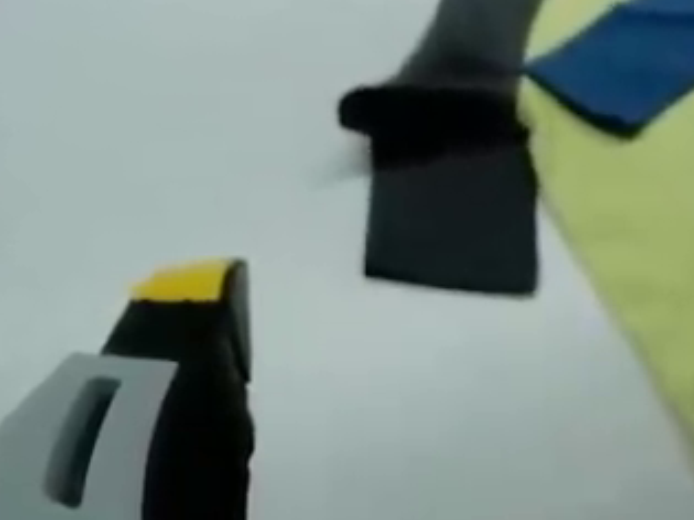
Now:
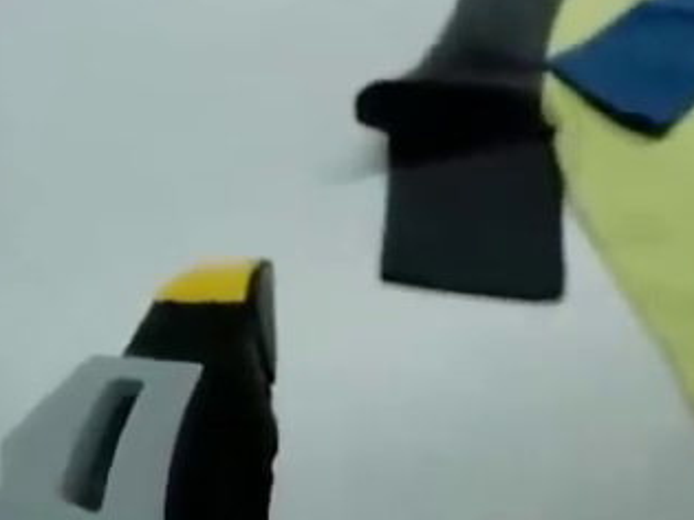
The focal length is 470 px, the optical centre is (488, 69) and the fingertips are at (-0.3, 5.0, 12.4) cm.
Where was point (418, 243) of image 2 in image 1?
[400, 242]
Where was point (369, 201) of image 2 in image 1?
[352, 202]
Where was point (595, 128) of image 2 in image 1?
[569, 130]
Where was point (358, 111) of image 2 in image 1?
[340, 116]
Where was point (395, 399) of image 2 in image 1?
[377, 392]
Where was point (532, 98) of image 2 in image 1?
[507, 101]
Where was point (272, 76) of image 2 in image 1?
[259, 82]
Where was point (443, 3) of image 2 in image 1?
[424, 9]
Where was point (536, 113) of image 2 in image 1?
[511, 116]
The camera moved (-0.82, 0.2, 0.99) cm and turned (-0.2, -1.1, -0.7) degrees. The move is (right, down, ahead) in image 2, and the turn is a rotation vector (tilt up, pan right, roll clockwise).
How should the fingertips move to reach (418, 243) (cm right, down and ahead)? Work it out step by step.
Same point in image 1: (400, 242)
Lens distortion: too large to triangulate
Estimated depth ≈ 21.3 cm
Right of the camera ≈ -3.4 cm
Down from the camera ≈ 8.4 cm
Offset = (right, down, depth) − fingertips = (-3.4, 8.4, 21.3) − (-0.3, 5.0, 12.4) = (-3.1, 3.4, 8.9) cm
Would the fingertips close on that exact spot? no
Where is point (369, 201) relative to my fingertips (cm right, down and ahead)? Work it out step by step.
Same point in image 1: (352, 202)
Lens distortion: small
Corrected for the turn = (352, 202) rotated by (0.2, 1.1, 0.7) degrees = (360, 198)
Shift in x = 360 − 369 = -9 px, too small to triangulate
Estimated depth ≈ 23.1 cm
Right of the camera ≈ -6.2 cm
Down from the camera ≈ 6.9 cm
Offset = (right, down, depth) − fingertips = (-6.2, 6.9, 23.1) − (-0.3, 5.0, 12.4) = (-5.9, 1.9, 10.7) cm
Would the fingertips close on that exact spot? no
